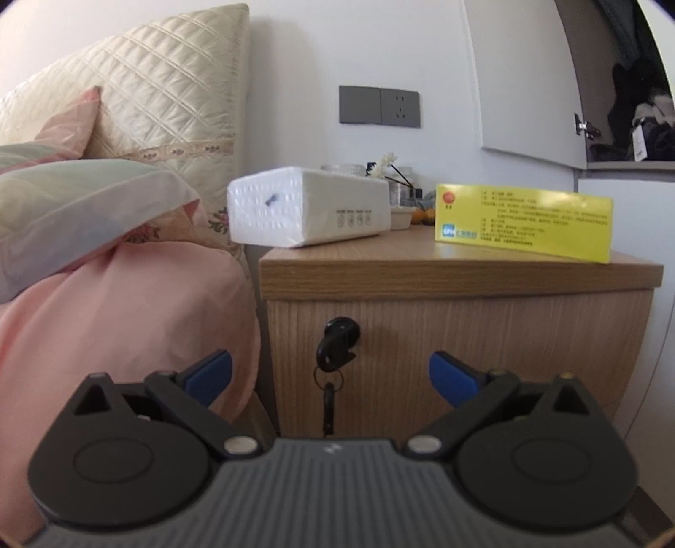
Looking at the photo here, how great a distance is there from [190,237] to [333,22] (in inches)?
21.63

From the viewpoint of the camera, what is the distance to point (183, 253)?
34.8 centimetres

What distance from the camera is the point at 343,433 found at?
21.9 cm

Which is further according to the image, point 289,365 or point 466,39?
point 466,39

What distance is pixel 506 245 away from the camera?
0.229 m

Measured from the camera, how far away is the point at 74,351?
0.408 ft

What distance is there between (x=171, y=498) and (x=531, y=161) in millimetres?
829

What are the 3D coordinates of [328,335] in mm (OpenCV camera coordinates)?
(-4, 32, 175)

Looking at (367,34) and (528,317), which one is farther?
(367,34)

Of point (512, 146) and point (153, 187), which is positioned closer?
point (153, 187)

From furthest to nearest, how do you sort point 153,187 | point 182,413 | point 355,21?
point 355,21
point 153,187
point 182,413

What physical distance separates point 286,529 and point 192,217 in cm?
35.5

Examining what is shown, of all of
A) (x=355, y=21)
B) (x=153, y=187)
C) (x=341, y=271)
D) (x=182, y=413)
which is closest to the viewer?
(x=182, y=413)

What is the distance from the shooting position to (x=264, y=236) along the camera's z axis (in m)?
0.232

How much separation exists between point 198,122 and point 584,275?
0.546 m

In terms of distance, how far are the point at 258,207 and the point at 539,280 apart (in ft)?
0.706

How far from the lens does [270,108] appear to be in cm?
55.4

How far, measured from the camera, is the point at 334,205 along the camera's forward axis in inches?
9.19

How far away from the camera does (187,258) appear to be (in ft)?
1.113

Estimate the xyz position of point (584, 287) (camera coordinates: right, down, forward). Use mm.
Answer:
(197, 6, 189)

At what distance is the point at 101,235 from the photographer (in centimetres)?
21.4

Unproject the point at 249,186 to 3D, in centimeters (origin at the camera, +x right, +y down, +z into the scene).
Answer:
(-6.9, -7.4, 23.4)

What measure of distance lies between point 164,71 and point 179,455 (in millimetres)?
596
